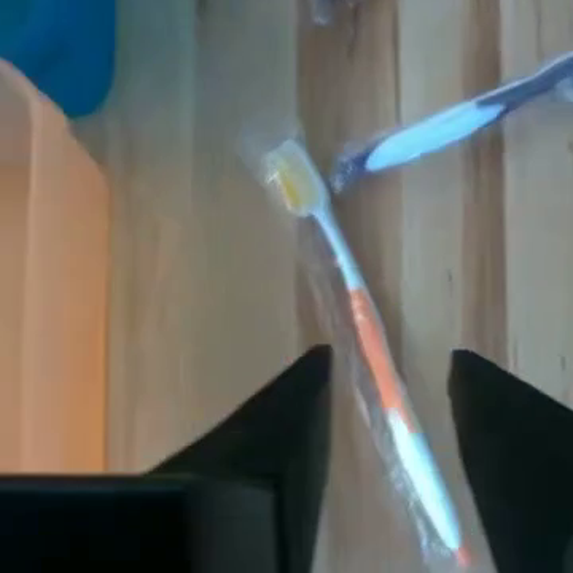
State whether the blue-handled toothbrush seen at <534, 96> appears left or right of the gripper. Right
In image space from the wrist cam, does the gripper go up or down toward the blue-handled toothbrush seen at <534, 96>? Up
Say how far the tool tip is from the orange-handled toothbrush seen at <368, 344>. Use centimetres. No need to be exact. 11 cm
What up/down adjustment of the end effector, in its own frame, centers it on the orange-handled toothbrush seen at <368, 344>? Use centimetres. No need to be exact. Down: 4 cm
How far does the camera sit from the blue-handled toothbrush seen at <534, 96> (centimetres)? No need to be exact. 22 cm
